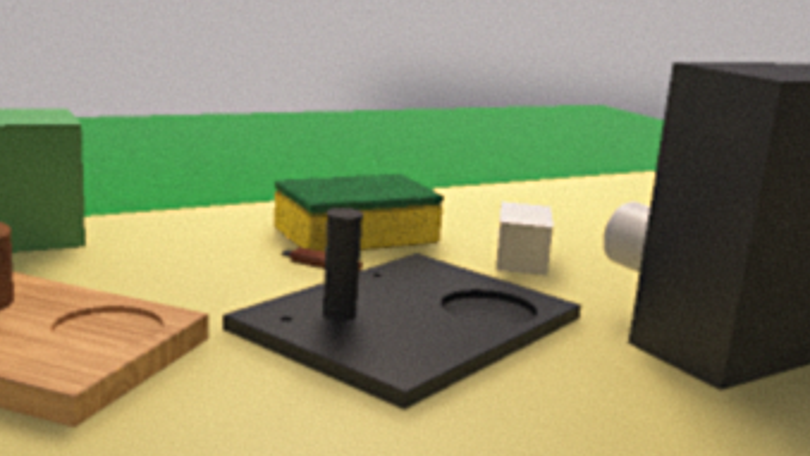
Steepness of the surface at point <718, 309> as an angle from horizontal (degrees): 90
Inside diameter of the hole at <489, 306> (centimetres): 4.9
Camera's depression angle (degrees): 16
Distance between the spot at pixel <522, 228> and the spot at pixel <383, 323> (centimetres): 13.6
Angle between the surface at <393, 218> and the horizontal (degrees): 89
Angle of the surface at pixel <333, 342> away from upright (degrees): 90
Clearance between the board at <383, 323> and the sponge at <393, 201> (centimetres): 3.2
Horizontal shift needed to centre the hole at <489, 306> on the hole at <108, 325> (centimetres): 17.9
